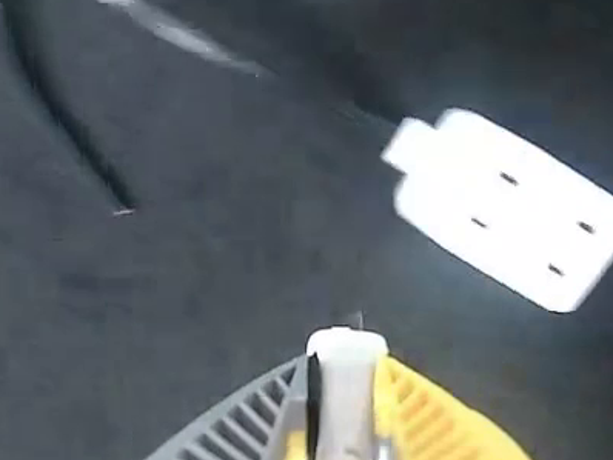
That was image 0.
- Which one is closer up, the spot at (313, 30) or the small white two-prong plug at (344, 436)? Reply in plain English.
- Measured from the camera, the closer of the spot at (313, 30) and the small white two-prong plug at (344, 436) is the small white two-prong plug at (344, 436).
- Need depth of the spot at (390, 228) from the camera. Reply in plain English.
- Along the camera's viewing axis, the spot at (390, 228) is 18.3cm out.
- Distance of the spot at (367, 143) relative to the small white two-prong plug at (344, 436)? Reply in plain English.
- The distance from the small white two-prong plug at (344, 436) to the spot at (367, 143) is 8.1cm.
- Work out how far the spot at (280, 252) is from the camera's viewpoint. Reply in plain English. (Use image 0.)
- The spot at (280, 252) has a depth from the camera of 18.9cm.
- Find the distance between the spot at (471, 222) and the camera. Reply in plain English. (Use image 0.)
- In camera coordinates, the spot at (471, 222) has a depth of 17.3cm.
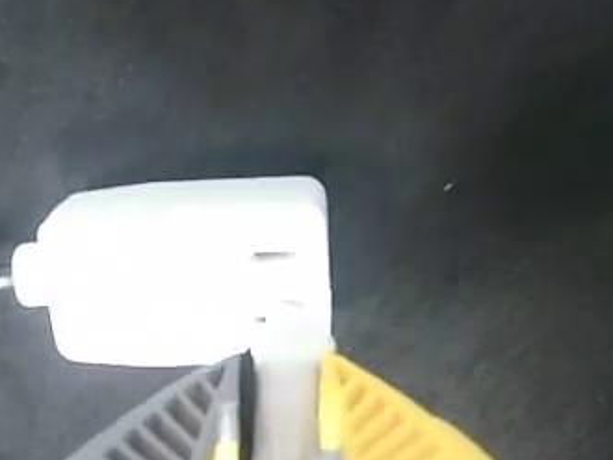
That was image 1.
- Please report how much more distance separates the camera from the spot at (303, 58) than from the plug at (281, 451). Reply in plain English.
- The spot at (303, 58) sits deeper in the scene than the plug at (281, 451), by 2.5cm.
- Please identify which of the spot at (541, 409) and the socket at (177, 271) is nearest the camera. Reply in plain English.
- Between the spot at (541, 409) and the socket at (177, 271), the lens is nearest to the socket at (177, 271).
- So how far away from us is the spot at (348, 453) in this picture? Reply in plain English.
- From the lens, the spot at (348, 453) is about 11.3cm away.
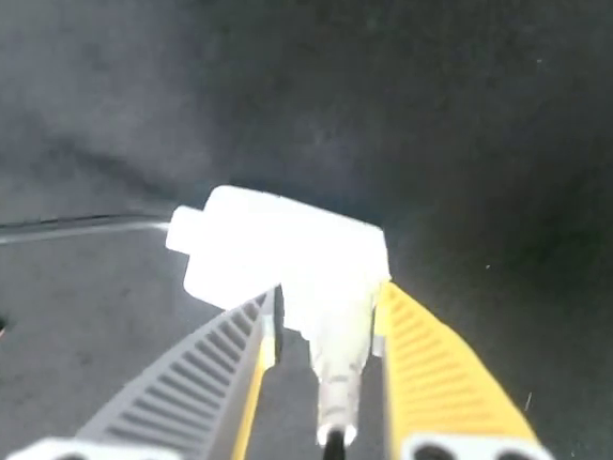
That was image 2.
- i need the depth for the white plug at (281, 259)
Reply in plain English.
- The estimated depth of the white plug at (281, 259) from the camera is 13.3cm.
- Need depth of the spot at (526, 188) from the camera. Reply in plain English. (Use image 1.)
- The spot at (526, 188) sits 15.6cm from the camera.
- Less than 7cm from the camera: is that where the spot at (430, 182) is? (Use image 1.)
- No.
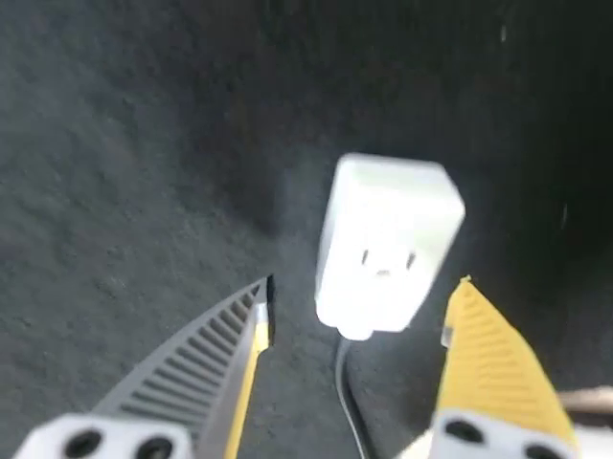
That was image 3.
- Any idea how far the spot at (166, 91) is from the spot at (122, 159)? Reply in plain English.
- The actual distance between the spot at (166, 91) and the spot at (122, 159) is close to 2.4cm.
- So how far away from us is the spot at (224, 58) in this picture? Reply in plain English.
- From the lens, the spot at (224, 58) is about 11.3cm away.
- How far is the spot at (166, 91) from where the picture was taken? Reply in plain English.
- Relative to the camera, the spot at (166, 91) sits at a depth of 11.6cm.
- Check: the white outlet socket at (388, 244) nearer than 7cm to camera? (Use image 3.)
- No.
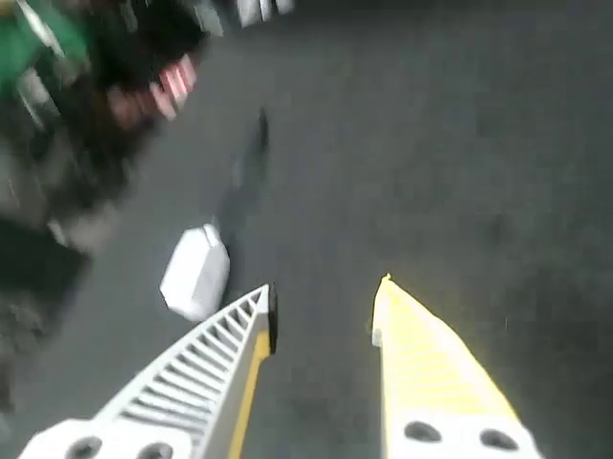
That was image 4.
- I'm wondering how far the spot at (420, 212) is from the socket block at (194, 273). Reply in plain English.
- distance from the socket block at (194, 273) to the spot at (420, 212) is roughly 13.5cm
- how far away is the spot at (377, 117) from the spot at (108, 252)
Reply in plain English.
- From the spot at (108, 252) to the spot at (377, 117) it is 24.8cm.
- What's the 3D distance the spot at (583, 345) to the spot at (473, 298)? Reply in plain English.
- The vector from the spot at (583, 345) to the spot at (473, 298) has a length of 4.4cm.
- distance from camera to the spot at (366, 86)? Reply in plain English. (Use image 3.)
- From where the picture was taken, the spot at (366, 86) is about 11.6cm away.
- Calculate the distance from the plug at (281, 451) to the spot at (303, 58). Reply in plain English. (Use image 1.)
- The distance separating the plug at (281, 451) and the spot at (303, 58) is roughly 6.9cm.
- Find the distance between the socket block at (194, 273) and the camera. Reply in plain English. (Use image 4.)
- The socket block at (194, 273) is at a depth of 25.9cm.
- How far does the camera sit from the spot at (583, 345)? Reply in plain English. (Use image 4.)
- The depth of the spot at (583, 345) is 16.8cm.
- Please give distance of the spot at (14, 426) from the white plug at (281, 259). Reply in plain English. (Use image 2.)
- The white plug at (281, 259) lies at a distance from the spot at (14, 426) of about 12.5cm.
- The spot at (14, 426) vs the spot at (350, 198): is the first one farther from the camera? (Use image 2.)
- Yes.
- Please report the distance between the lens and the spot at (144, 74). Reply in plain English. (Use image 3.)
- The distance between the lens and the spot at (144, 74) is 11.4cm.
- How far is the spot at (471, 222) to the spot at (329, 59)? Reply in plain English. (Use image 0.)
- In the real scene, the spot at (471, 222) and the spot at (329, 59) are separated by 5.4cm, point to point.
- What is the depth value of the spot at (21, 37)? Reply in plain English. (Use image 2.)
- The camera sees the spot at (21, 37) at a depth of 11.6cm.
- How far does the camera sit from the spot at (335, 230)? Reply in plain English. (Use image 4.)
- The distance between the camera and the spot at (335, 230) comes out to 25.5cm.
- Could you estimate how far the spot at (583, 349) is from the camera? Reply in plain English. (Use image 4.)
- The range from the camera to the spot at (583, 349) is 16.8cm.
